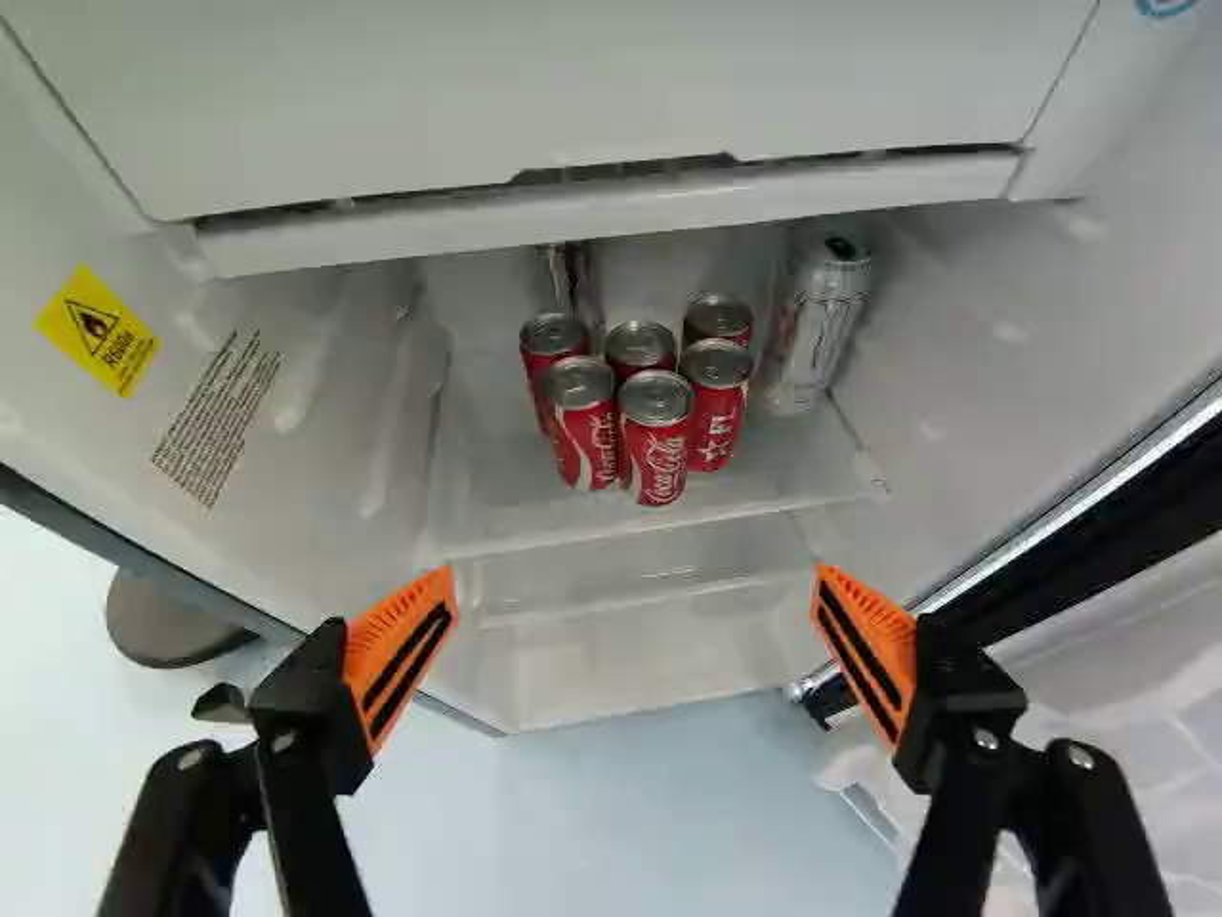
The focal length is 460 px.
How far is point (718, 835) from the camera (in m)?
0.56
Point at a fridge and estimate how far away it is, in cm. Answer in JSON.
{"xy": [277, 218], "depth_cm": 16.8}
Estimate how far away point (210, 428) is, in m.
0.18
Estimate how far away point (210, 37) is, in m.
0.12
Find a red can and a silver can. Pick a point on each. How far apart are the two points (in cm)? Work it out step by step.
Red can: pixel (655, 400), depth: about 31.4 cm
Silver can: pixel (825, 291), depth: about 33.1 cm
Offset in the image plane: about 14.9 cm
Depth offset = 33.1 - 31.4 = 1.7 cm
Total distance = sqrt(offset in the image plane^2 + depth offset^2) = sqrt(14.9^2 + 1.7^2) = 15.0 cm
